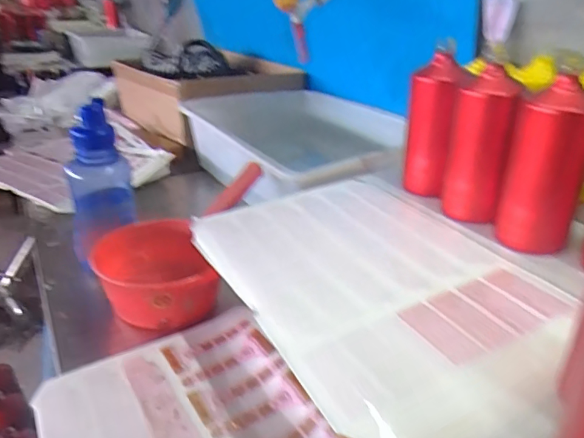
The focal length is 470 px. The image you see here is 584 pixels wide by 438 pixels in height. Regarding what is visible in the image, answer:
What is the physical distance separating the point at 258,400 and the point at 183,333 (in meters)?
0.148

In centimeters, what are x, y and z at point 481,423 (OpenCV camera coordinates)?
(13.7, 14.8, 33.8)

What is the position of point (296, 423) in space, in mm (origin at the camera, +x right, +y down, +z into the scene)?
(5, 205, 469)

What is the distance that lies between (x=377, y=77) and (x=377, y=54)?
0.108m

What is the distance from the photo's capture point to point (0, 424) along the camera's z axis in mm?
883

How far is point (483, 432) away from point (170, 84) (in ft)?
3.763

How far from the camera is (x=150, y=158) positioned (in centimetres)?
106.9

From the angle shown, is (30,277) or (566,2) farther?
(30,277)

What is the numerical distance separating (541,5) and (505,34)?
0.063 m

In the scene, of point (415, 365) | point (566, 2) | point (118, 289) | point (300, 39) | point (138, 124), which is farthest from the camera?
point (138, 124)

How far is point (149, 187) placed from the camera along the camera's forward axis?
103.4 centimetres

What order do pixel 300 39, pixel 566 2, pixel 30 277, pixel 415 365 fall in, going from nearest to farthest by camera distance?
pixel 415 365, pixel 566 2, pixel 300 39, pixel 30 277

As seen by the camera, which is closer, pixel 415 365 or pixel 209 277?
pixel 415 365

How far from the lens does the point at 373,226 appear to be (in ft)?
2.011

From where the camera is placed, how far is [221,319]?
61.4 centimetres

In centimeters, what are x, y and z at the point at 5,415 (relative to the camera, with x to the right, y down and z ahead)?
(-55.1, 37.8, 90.0)

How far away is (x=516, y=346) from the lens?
0.404m

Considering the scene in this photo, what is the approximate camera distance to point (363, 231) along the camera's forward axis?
60.2 cm

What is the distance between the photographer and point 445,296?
0.471 meters

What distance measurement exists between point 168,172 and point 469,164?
69.3cm

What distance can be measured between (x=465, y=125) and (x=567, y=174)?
0.132m

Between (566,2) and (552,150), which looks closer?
(552,150)

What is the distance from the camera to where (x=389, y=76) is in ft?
4.673
